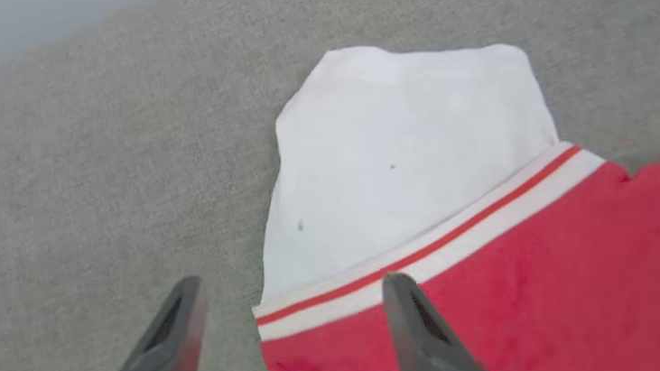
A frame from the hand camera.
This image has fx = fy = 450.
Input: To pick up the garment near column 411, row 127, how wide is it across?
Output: 6 inches
